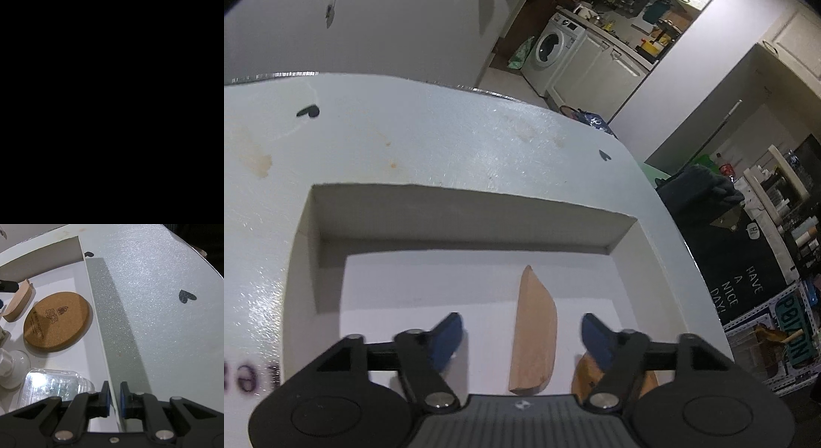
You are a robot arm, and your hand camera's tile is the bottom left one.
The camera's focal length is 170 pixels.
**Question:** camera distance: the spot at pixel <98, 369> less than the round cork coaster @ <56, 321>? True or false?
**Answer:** True.

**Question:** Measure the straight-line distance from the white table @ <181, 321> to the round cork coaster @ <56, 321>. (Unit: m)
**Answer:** 0.158

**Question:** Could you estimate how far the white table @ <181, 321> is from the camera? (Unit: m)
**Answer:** 0.201

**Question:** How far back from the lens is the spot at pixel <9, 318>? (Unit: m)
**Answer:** 0.239

